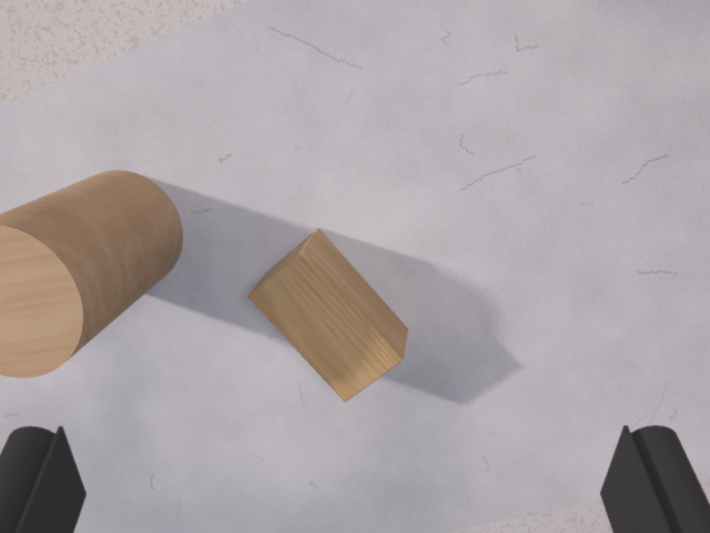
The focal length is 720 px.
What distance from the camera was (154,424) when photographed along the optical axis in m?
0.29

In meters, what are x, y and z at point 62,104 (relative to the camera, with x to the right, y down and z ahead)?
(-0.104, -0.058, 0.254)

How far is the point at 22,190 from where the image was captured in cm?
26.7

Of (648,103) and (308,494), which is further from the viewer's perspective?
(308,494)

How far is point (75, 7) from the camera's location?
0.24 m

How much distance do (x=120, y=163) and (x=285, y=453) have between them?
130 millimetres

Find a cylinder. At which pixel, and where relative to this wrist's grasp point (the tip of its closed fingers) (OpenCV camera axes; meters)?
(53, 271), offset (-0.078, -0.034, 0.059)

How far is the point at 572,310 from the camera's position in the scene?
0.25 metres

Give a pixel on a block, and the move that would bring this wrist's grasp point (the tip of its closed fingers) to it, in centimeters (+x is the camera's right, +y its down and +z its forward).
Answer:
(331, 315), offset (-0.6, -1.9, 10.5)

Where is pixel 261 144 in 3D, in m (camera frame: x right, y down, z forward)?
(-0.033, -0.042, 0.249)

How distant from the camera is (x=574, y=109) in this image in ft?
0.76

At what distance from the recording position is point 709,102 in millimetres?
226

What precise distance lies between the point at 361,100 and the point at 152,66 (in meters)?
0.07

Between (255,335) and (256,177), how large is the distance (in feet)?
0.20

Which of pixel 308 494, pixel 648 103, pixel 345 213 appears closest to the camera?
pixel 648 103

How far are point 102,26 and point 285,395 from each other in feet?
0.49

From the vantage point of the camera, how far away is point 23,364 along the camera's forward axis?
0.20 meters

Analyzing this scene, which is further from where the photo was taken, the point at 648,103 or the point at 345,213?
the point at 345,213

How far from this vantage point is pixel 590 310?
252 millimetres
